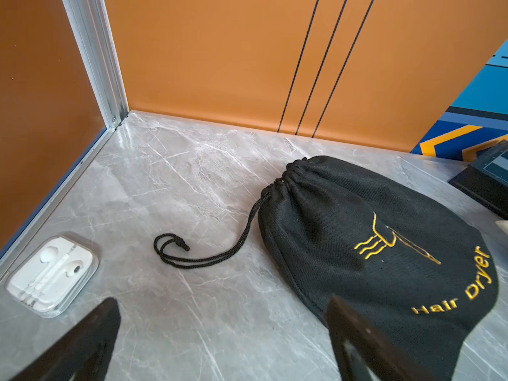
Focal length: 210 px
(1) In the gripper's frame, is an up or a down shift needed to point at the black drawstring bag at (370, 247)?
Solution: Go down.
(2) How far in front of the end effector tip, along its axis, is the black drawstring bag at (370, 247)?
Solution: 7.4 cm in the pointing direction.
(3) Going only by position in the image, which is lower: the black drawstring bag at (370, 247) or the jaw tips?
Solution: The jaw tips are lower in the image.
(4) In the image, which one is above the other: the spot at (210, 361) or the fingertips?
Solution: The fingertips appear above the spot at (210, 361) in the image.
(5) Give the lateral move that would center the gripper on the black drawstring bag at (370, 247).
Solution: Roughly 12.1 cm to the right.
